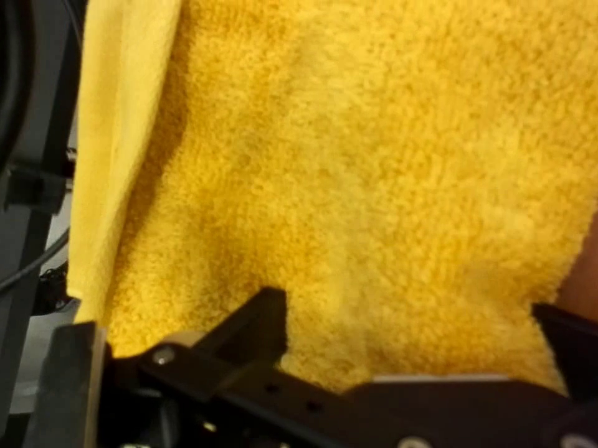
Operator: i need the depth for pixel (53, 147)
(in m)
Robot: 0.244 m
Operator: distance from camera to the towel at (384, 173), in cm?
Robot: 12.5 cm
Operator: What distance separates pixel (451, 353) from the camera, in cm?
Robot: 12.1 cm
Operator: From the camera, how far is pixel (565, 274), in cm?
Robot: 11.8 cm
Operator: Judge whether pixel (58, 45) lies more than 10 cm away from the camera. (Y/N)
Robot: Y
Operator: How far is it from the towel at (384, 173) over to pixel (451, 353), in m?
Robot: 0.052 m
